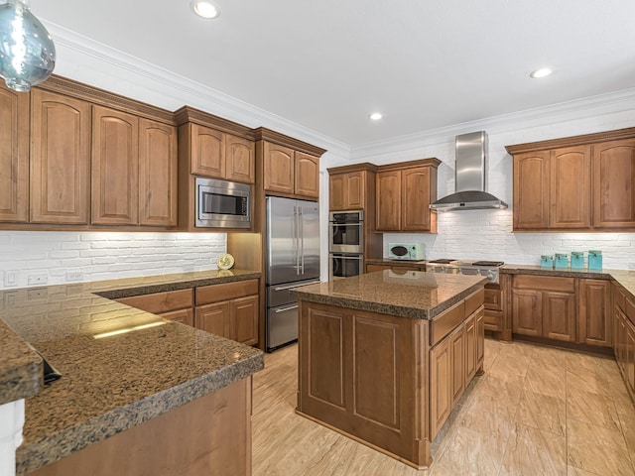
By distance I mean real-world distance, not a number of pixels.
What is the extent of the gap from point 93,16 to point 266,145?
5.94 ft

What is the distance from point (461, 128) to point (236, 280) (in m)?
3.89

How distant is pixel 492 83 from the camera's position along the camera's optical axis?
3.57m

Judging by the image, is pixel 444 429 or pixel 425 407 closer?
pixel 425 407

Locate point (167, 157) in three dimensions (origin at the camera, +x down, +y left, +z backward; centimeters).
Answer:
(-79, 146, -323)

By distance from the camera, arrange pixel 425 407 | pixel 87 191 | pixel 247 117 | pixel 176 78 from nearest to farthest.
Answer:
pixel 425 407 < pixel 87 191 < pixel 176 78 < pixel 247 117

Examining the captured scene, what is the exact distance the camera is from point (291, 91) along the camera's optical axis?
149 inches

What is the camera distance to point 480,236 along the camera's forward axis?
4801 millimetres

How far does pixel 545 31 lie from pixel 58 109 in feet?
12.6

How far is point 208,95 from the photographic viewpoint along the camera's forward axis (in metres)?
3.77

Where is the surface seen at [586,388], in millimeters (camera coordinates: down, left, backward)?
(1279, -2292, -2828)

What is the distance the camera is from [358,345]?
2078mm

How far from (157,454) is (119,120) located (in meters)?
2.89

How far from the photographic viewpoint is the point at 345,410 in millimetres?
2168

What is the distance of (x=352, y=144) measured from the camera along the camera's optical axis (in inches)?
235

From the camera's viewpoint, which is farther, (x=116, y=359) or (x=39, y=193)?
(x=39, y=193)

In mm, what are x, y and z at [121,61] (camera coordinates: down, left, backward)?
(-1615, 1797, -3049)

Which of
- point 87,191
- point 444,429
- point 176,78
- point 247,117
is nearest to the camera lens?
point 444,429

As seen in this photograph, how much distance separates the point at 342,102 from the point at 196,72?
169 cm

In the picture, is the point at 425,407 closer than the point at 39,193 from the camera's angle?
Yes

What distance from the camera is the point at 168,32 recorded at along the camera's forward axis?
268cm

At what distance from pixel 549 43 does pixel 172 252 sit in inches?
158

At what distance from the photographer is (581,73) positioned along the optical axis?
11.0 feet
